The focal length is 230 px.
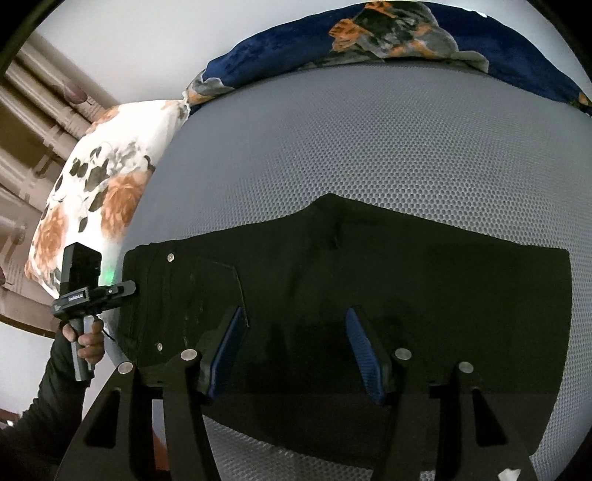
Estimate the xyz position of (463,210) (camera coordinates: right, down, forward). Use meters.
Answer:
(0.164, -0.039, 0.177)

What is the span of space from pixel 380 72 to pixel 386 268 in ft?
1.114

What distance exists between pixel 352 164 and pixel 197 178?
0.261 metres

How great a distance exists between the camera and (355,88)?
0.935 ft

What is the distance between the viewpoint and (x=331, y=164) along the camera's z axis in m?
0.253

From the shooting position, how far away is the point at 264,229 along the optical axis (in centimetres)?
23.9

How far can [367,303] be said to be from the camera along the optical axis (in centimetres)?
17.7

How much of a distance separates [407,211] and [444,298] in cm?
9.1

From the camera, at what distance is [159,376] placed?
0.207 feet

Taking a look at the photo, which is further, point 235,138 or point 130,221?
point 130,221

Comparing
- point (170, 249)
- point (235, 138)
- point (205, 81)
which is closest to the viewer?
point (170, 249)

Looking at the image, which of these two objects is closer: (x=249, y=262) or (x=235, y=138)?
(x=249, y=262)

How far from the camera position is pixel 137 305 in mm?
248

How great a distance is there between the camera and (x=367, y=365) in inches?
3.16

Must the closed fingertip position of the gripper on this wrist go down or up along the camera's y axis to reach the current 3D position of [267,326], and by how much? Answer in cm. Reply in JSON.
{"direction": "down", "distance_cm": 3.2}

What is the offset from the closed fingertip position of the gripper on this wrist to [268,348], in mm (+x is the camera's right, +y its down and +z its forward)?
(-25, 50, 59)

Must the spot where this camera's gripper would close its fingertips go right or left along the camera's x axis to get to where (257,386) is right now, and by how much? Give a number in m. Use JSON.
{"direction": "left", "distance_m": 0.035}

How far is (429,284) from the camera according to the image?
0.536 feet

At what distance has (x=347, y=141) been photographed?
0.255 metres

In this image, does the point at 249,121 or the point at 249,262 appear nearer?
the point at 249,262

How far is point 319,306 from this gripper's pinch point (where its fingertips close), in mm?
64

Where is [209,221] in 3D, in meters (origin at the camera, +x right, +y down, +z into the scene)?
(-0.121, -0.040, 0.304)

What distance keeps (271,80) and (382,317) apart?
484 mm

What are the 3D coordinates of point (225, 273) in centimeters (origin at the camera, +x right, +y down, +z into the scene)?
(-7.2, 2.4, 22.8)

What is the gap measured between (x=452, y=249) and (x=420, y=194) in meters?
0.067

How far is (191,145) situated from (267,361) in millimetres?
433

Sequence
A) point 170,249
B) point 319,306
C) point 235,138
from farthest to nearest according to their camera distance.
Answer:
point 235,138 → point 170,249 → point 319,306
